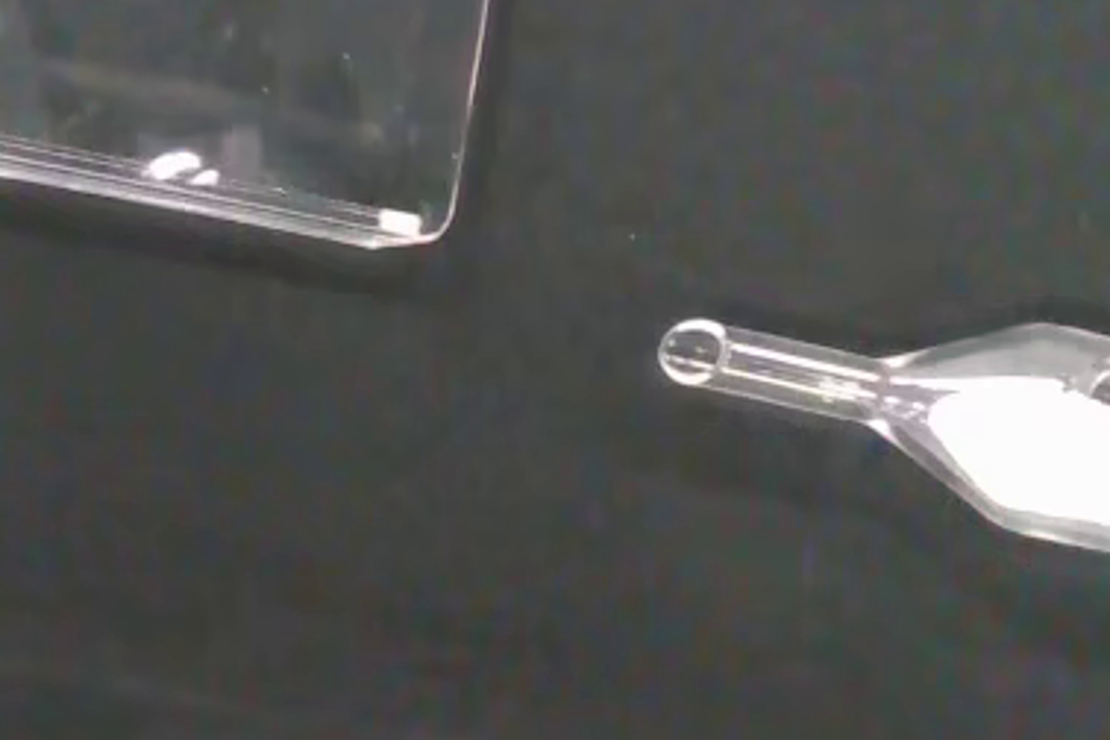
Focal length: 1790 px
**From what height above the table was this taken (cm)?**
30.2

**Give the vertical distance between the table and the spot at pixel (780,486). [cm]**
0.0

